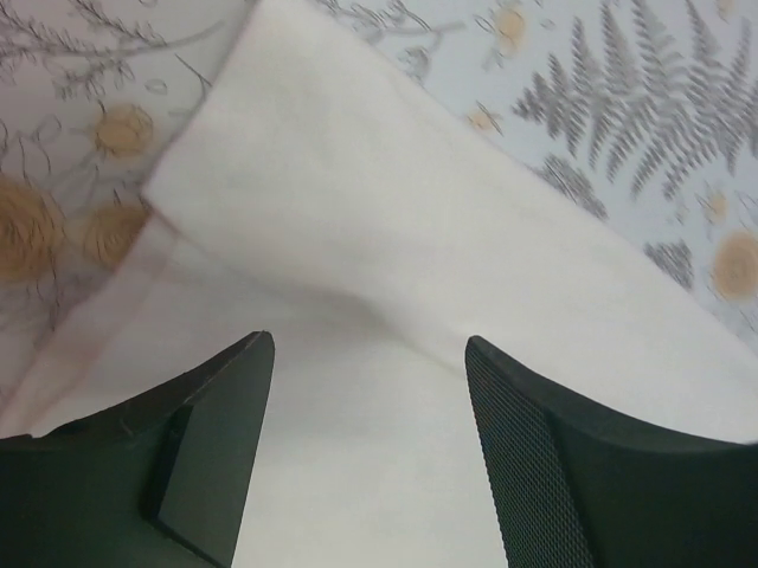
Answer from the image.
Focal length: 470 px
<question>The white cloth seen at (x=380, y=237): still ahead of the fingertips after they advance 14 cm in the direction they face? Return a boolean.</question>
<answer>false</answer>
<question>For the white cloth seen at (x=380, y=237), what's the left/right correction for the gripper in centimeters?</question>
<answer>The side offset from the fingertips to the white cloth seen at (x=380, y=237) works out to 0.6 cm to the right.</answer>
